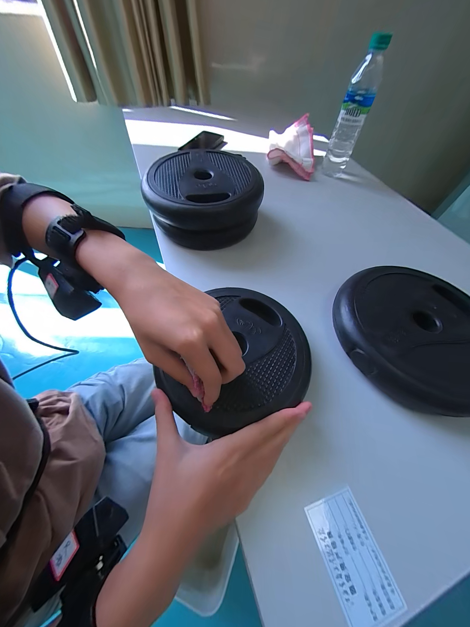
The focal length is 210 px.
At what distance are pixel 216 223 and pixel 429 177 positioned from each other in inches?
72.20

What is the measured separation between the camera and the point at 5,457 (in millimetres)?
237

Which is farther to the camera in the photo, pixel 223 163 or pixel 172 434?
pixel 223 163

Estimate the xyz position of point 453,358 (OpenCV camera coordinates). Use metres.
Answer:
(0.249, 0.051, 0.241)

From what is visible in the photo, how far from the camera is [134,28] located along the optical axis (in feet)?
2.326

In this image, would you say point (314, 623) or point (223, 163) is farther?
point (223, 163)

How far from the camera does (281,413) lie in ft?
0.648

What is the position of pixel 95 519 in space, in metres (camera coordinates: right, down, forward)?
(-0.113, 0.167, 0.172)

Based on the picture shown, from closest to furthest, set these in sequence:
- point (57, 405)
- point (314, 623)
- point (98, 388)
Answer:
point (314, 623)
point (57, 405)
point (98, 388)

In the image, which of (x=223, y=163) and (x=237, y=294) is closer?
(x=237, y=294)

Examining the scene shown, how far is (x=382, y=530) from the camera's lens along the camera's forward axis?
19.3 centimetres

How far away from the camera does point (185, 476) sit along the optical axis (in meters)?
0.170

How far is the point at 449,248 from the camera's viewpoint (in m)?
0.457

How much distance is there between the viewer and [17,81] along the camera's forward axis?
0.881 meters

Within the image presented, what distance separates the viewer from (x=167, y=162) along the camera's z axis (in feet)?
1.233

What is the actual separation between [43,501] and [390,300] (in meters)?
0.519

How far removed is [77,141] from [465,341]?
1510mm

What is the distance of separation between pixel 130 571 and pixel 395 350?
30.5 cm

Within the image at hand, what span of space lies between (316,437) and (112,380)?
1.431 feet

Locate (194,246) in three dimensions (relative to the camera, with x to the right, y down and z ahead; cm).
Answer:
(-7.1, -11.8, 37.7)

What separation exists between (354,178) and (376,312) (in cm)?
47.4

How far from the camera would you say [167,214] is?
332 mm

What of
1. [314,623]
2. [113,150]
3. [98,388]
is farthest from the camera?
[113,150]
